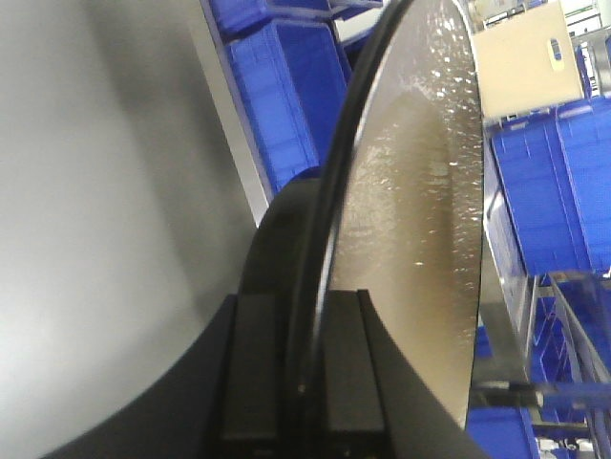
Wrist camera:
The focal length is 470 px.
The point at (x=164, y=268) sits 1.390 m from the camera.
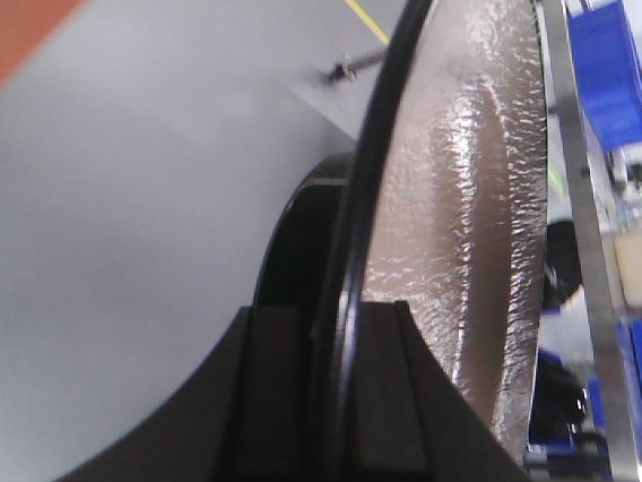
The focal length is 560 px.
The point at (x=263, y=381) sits 0.093 m from the camera.
